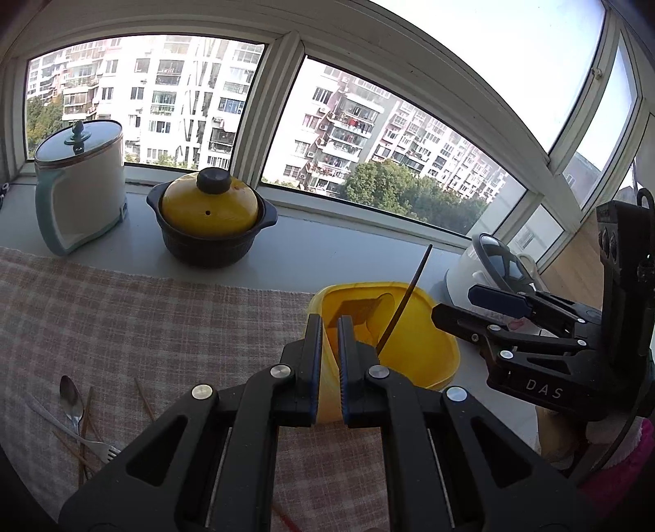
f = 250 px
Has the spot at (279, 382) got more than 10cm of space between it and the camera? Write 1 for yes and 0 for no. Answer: 0
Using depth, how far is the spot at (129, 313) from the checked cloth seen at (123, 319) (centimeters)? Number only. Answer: 1.2
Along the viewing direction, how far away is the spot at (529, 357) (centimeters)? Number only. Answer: 8.5
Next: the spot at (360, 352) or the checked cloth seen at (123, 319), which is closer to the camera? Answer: spot at (360, 352)
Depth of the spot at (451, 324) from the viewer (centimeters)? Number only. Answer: 14.6
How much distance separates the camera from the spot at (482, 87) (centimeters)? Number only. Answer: 39.7
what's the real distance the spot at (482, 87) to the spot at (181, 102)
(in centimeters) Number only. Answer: 63.4
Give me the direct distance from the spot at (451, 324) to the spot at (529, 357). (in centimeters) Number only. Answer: 6.4
